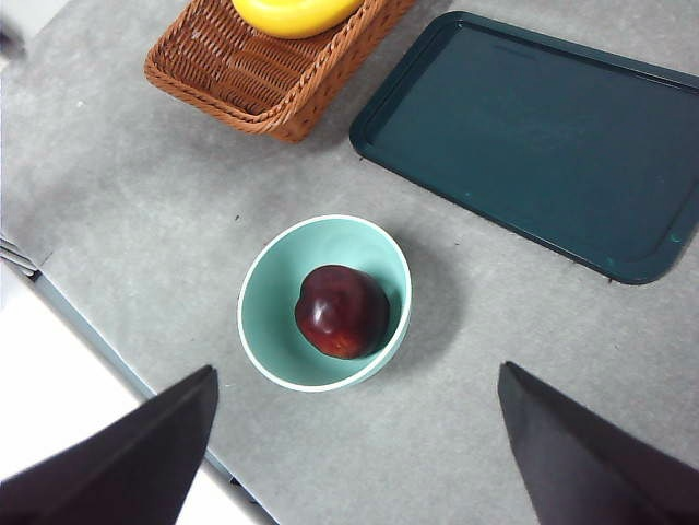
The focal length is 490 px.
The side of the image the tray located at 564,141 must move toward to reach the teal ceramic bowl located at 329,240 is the left.
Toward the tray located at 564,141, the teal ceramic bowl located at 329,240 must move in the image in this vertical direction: up.
